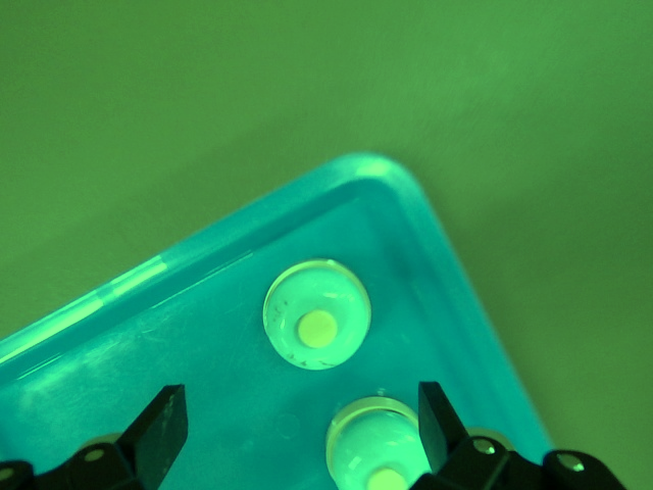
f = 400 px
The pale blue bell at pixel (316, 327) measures 6.0 cm across.
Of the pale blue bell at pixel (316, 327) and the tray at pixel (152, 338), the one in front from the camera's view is the pale blue bell.
